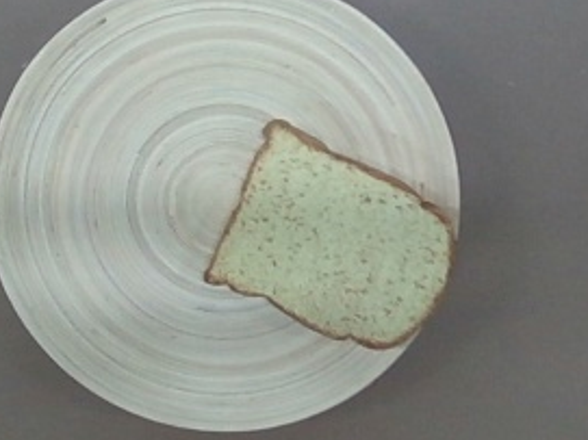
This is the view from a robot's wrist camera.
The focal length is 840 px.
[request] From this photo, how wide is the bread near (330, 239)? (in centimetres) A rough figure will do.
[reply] about 14 centimetres
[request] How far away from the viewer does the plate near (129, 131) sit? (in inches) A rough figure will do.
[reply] about 21 inches
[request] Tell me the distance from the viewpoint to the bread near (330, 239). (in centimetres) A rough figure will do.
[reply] about 53 centimetres
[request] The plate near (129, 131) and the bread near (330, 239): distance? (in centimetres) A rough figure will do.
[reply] about 15 centimetres
